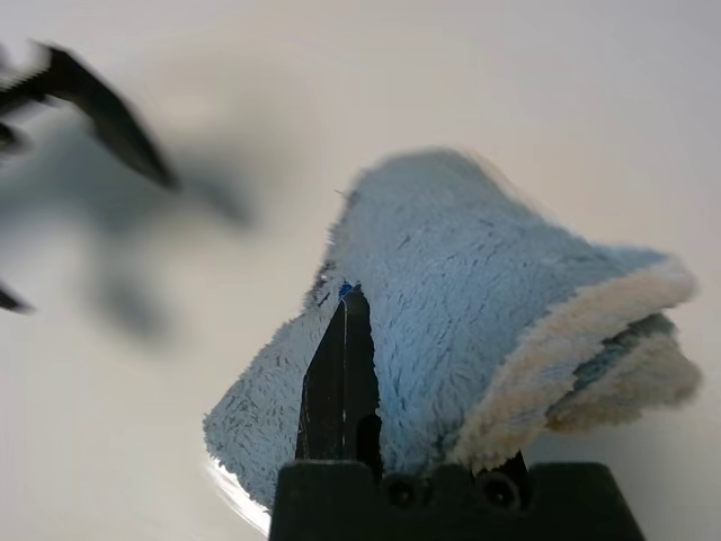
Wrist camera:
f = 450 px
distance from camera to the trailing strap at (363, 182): No trailing strap in this image
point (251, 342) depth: 0.22 m
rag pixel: (473, 316)
